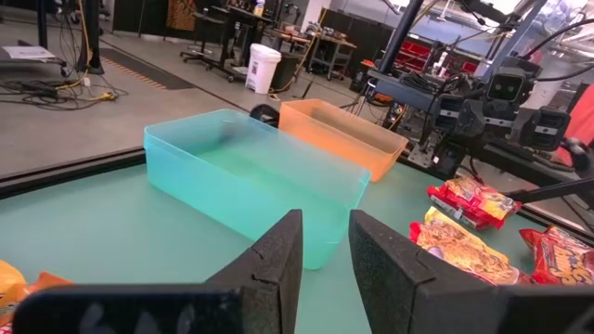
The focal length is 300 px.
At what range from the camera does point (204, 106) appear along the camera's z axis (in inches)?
129.81

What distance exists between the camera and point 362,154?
0.57m

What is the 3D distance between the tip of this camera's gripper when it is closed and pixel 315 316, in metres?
0.19

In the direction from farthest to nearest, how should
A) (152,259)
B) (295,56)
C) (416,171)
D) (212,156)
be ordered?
(295,56)
(416,171)
(212,156)
(152,259)

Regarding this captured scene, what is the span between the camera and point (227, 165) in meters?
0.45

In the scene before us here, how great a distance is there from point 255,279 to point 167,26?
6071mm

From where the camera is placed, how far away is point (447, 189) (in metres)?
0.53

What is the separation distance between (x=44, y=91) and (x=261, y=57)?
2.58 m

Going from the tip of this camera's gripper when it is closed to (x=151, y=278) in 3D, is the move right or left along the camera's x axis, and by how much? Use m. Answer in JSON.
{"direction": "left", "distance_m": 0.134}

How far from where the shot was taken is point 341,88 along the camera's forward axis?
196.01 inches

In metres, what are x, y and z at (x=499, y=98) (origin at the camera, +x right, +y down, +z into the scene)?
(0.334, -0.119, 0.497)

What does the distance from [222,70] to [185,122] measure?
190.13 inches

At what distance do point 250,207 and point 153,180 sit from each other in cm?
13.3

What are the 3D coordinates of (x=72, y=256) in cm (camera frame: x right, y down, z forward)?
(-18.7, 7.1, 24.5)

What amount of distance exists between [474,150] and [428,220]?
0.34m

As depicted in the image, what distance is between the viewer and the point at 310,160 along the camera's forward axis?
454mm

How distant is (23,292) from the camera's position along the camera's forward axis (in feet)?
0.56

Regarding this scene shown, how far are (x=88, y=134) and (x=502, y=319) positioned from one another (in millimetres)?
2574

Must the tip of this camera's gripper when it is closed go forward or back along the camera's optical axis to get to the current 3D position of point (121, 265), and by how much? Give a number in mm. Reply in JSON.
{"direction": "forward", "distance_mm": 142}

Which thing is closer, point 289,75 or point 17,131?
point 17,131

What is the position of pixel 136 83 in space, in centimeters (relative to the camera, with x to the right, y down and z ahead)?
(-179.3, -96.2, 329.3)

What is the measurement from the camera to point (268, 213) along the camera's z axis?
0.29 meters

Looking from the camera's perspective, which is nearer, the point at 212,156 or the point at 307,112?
the point at 212,156

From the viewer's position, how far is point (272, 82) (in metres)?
4.61

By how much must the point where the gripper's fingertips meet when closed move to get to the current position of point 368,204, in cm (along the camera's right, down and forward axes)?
(10.0, 3.6, 37.5)

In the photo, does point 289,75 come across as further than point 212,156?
Yes

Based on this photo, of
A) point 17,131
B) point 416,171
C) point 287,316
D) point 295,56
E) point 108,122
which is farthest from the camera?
point 295,56
